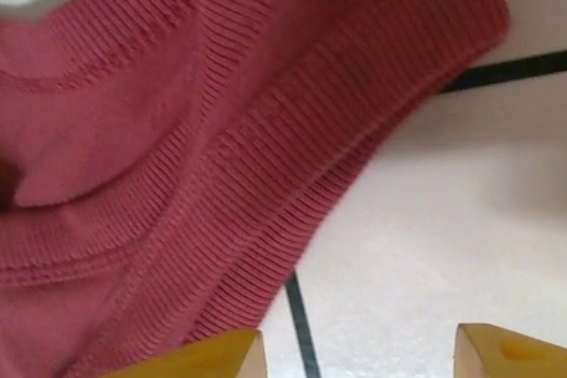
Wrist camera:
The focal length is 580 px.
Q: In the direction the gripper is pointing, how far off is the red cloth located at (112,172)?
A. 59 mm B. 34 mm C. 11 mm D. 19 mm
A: A
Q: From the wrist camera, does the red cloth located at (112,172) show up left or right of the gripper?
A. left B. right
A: A
